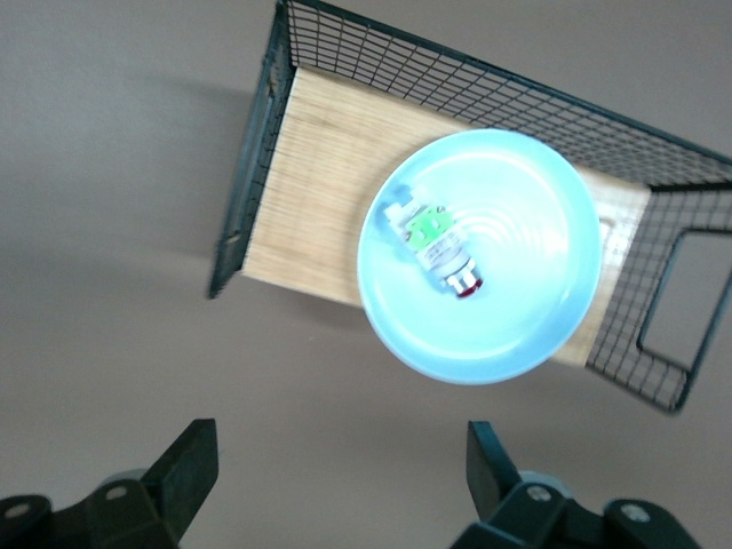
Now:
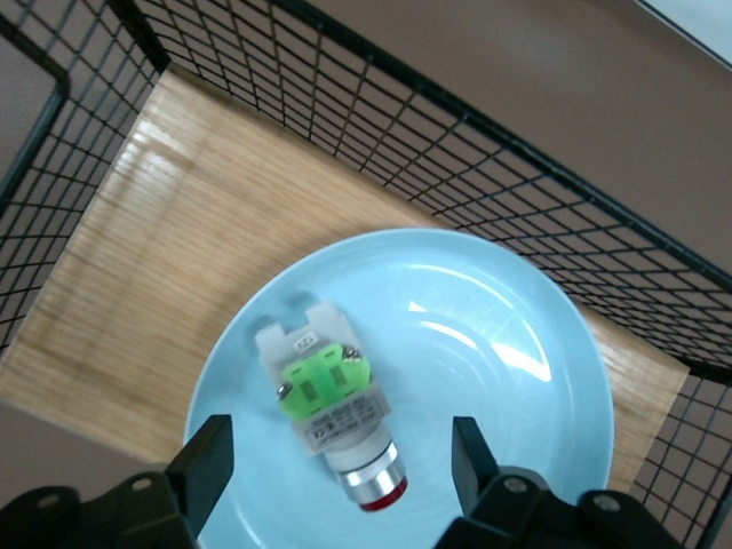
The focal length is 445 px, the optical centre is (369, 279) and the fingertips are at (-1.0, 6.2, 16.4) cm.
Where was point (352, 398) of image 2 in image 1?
[446, 234]
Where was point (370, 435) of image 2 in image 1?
[458, 254]
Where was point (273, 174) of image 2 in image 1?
[371, 117]
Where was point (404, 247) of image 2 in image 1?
[457, 146]
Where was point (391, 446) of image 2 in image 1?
[471, 259]
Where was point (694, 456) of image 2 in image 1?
[654, 243]
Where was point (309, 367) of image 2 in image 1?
[419, 221]
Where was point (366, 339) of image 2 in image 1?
[444, 204]
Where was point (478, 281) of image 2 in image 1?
[506, 158]
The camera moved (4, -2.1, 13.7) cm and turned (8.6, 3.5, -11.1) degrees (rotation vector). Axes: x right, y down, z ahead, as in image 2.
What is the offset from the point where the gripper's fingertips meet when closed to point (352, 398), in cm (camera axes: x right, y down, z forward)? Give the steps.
Match in image 1: (446, 234)
Lens distortion: small
With the camera's turn undone = (446, 234) rotated by (-8.6, -3.5, 11.1) degrees = (419, 314)
Parallax in y = 314 - 398 = -84 px
Pixels from centre = 314 - 279 = 35 px
Depth = (focal length * move down - pixels from centre * move ahead) / parallax = (445 * (-2.1) - 35 * 13.7) / (-84) = (-934.5 - 479.5) / (-84) = -1414 / (-84) = 16.8 cm
Right of the camera = (x - centre x) * depth / focal length = (352 - 369) * 16.8 / 445 = -0.6 cm
Down from the camera = (y - centre y) * depth / focal length = (398 - 279) * 16.8 / 445 = 4.5 cm
From the fingertips = (right, down, depth) - fingertips = (-0.6, 4.5, 16.8) - (-1.0, 6.2, 16.4) = (0.4, -1.7, 0.4) cm
Between the fingers? maybe
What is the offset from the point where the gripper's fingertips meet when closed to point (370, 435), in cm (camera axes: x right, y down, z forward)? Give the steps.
Match in image 1: (458, 254)
Lens distortion: small
With the camera's turn undone = (458, 254) rotated by (-8.6, -3.5, 11.1) degrees = (427, 335)
Parallax in y = 335 - 435 = -100 px
Pixels from centre = 335 - 279 = 56 px
Depth = (focal length * move down - pixels from centre * move ahead) / parallax = (445 * (-2.1) - 56 * 13.7) / (-100) = (-934.5 - 767.2) / (-100) = -1701.7 / (-100) = 17.0 cm
Right of the camera = (x - centre x) * depth / focal length = (370 - 369) * 17.0 / 445 = 0.0 cm
Down from the camera = (y - centre y) * depth / focal length = (435 - 279) * 17.0 / 445 = 6.0 cm
From the fingertips = (right, down, depth) - fingertips = (0.0, 6.0, 17.0) - (-1.0, 6.2, 16.4) = (1.0, -0.2, 0.6) cm
Between the fingers? maybe
